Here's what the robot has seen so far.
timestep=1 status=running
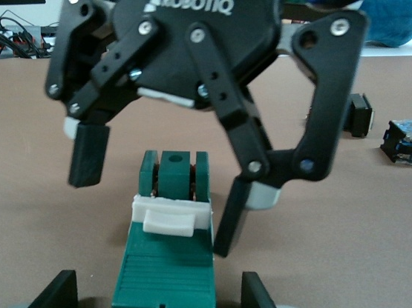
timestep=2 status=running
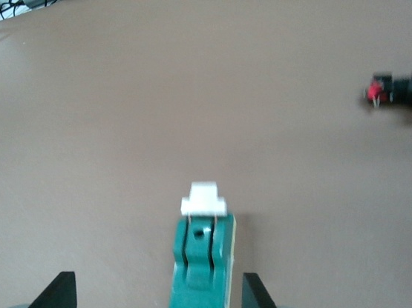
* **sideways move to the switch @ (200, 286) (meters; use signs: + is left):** -0.029
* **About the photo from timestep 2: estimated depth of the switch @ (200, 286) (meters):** 0.229
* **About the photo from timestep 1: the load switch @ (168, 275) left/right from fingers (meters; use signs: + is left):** -0.007
